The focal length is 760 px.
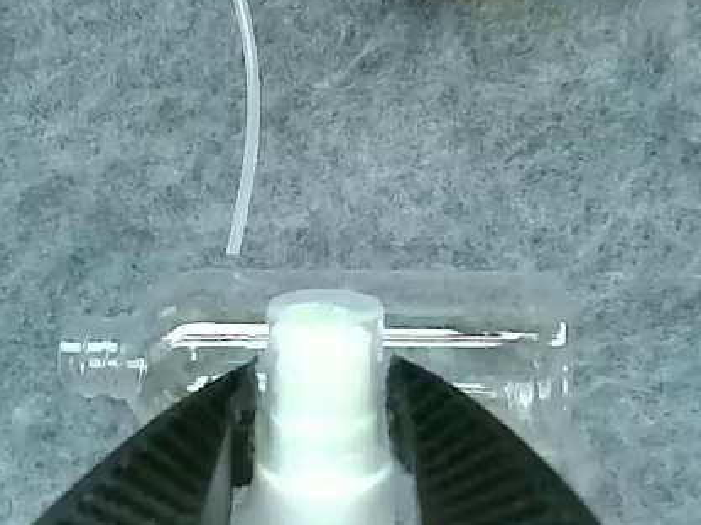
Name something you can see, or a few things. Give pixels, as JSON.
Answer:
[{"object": "thin clear dip tube", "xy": [250, 92]}]

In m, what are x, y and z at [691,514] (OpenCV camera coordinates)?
(0.081, 0.060, 0.186)

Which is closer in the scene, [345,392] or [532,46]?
[345,392]

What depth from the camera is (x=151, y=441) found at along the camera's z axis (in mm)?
111

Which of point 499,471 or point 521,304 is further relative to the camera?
point 521,304

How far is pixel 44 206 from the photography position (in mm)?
193

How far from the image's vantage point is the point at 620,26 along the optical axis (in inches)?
7.19

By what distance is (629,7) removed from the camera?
18.2 cm

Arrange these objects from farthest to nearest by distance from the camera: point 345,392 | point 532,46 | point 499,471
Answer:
point 532,46 → point 345,392 → point 499,471

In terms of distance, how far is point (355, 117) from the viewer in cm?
18.7

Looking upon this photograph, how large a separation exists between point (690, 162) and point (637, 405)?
2.30 inches

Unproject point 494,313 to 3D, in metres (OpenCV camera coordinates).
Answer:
(0.035, 0.012, 0.187)

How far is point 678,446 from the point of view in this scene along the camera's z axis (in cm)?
18.6

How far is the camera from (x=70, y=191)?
0.632ft

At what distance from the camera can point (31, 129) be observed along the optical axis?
0.193 m

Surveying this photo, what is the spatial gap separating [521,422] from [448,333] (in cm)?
2.8

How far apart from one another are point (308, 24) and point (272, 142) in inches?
1.17

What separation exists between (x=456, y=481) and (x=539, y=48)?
11.9 centimetres
